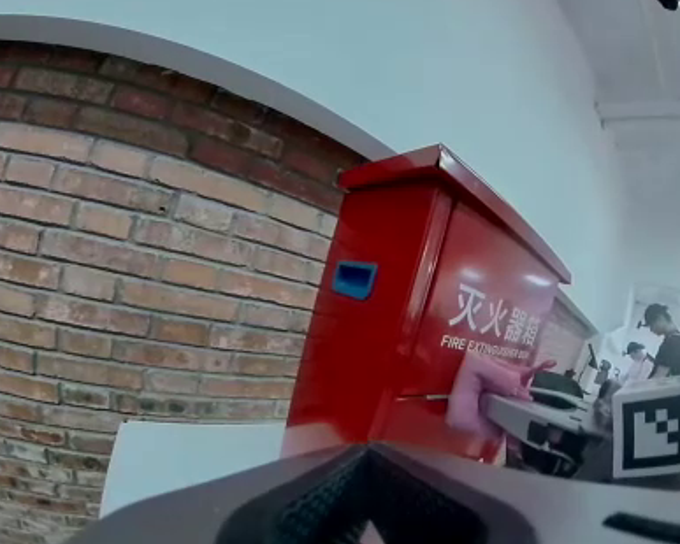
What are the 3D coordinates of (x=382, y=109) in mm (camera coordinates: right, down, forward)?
(78, -327, 497)

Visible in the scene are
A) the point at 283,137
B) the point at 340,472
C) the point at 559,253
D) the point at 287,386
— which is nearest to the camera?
the point at 340,472

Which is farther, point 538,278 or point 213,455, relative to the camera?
point 213,455

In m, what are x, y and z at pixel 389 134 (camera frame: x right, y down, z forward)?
(0.094, -0.282, 0.513)

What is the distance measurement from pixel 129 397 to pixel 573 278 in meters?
1.98

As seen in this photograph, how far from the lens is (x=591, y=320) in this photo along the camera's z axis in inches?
66.06

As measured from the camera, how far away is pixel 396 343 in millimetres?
216

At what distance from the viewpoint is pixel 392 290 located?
23.2cm

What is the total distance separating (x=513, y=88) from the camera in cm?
71.4

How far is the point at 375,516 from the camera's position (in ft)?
0.26

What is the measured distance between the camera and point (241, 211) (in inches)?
21.05

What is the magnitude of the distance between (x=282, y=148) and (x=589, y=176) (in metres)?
1.77

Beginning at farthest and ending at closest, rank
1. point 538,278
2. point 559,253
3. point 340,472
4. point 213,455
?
point 559,253
point 213,455
point 538,278
point 340,472

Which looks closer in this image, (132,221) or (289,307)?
(132,221)

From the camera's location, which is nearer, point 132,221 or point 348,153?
point 132,221

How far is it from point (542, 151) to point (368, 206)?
3.287 feet

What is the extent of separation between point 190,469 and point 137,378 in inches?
8.52

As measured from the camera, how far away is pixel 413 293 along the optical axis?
0.706ft

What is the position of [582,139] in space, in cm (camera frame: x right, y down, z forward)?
(132.6, -81.0, 110.6)

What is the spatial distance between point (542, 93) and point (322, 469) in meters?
1.36

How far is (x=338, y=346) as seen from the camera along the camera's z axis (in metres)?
0.29

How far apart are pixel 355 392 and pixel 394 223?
0.17 m

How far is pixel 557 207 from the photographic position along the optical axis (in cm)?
97.0
